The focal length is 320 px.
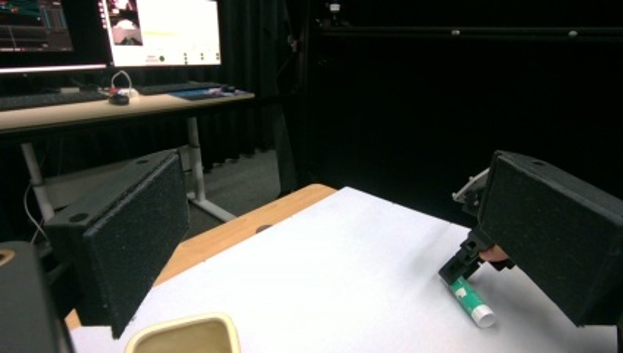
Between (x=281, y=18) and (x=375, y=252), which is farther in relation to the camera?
(x=281, y=18)

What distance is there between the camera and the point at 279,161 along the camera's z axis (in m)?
1.77

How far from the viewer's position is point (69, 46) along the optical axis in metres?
1.32

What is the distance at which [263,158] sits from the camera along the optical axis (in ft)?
9.57

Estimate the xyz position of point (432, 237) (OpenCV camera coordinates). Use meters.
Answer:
(0.227, 0.113, 0.588)

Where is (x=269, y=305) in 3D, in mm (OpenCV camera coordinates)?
(-54, 171, 422)

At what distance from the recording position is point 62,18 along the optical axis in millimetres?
1274

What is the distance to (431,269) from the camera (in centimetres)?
50.0

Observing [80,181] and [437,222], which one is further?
[80,181]

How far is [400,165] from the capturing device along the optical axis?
4.306 feet

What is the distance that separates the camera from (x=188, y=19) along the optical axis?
165.3 centimetres

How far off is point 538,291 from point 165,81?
2.19 metres

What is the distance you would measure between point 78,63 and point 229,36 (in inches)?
49.58

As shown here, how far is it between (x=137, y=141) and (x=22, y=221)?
0.73m

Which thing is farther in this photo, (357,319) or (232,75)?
(232,75)

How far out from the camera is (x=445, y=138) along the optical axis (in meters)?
1.13

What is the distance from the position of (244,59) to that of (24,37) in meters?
1.53
